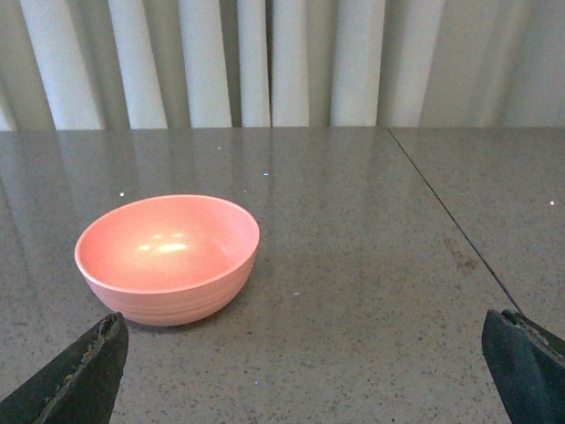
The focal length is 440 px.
Operator: Between the bowl at (168, 257) and point (13, 355), which is nearer the lens? Reply in plain English.
Robot: Point (13, 355) is nearer the lens.
Operator: Is point (356, 255) less than 20 centimeters away from where the picture was taken? Answer yes or no.
Robot: no
Operator: Which of point (221, 333) and point (521, 234) is the camera farther from? Reply in plain English.
Robot: The more distant is point (521, 234).
Operator: How far off is the bowl at (168, 257) from point (225, 102)? Measure in centimetres. Reply in plain English.
Robot: roughly 39.1 centimeters
Operator: I need to know: is point (174, 93) nearer the camera than point (239, 217) is? Answer yes or no.
Robot: no
Operator: So how far away from us is point (225, 102) in this picture? Measure in centimetres. Reply in plain English.
Robot: I'd say 71.3 centimeters.
Operator: Estimate the true distance between point (521, 234) and point (239, 217). Measure in centimetres. Reply in plain English.
Robot: 28.5 centimeters or so.
